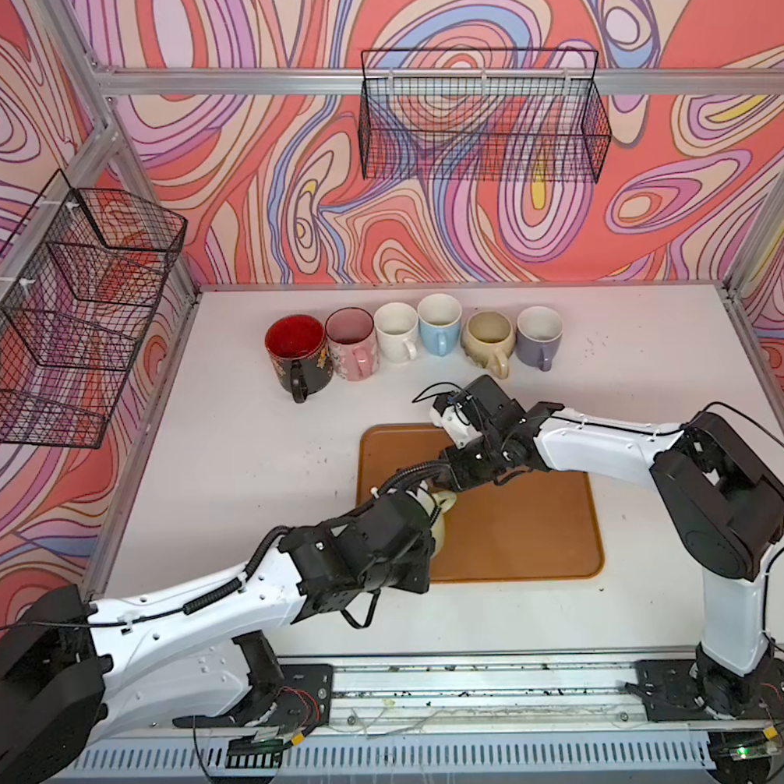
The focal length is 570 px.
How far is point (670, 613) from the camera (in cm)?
83.0
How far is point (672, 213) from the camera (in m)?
1.145
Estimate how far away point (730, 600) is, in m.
0.583
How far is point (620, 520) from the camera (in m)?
0.906
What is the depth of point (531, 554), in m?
0.868
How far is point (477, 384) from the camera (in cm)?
76.4
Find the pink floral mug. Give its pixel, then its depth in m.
(350, 340), 1.004 m
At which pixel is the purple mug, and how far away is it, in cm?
(538, 334), 110.8 cm
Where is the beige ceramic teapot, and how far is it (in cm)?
(489, 332), 111.0 cm
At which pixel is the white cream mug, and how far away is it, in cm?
(395, 322), 107.1 cm
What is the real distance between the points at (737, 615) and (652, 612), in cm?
27.2
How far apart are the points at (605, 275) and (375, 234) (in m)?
0.514
